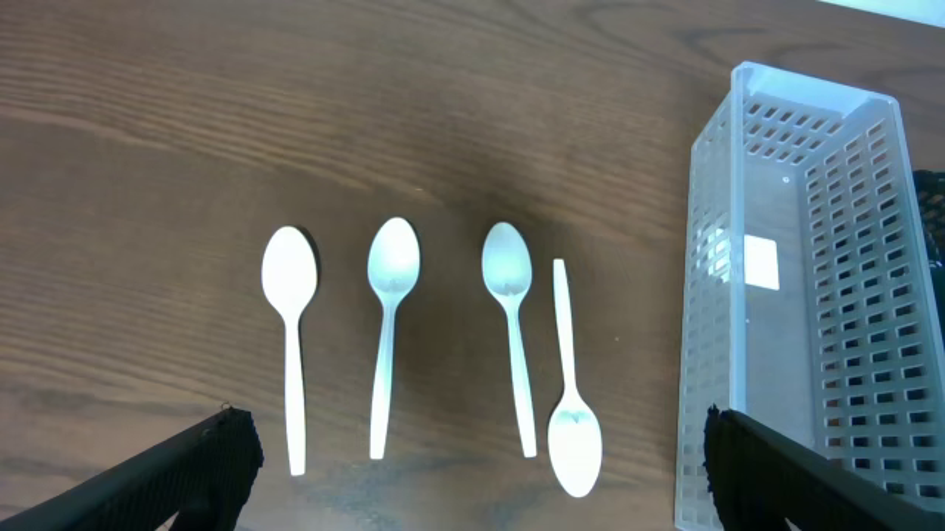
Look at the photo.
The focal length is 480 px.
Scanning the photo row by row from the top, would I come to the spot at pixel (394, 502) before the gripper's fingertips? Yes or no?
no

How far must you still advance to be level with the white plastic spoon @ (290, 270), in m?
0.234 m

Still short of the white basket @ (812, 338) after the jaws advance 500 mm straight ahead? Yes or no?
no

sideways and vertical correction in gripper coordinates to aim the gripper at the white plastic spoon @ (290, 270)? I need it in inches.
5.2 in left, 3.2 in down

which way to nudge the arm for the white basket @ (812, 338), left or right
right

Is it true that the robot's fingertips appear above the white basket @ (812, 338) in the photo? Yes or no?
no

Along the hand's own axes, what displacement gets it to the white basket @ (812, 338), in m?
0.263 m right, 0.142 m down, 0.239 m forward

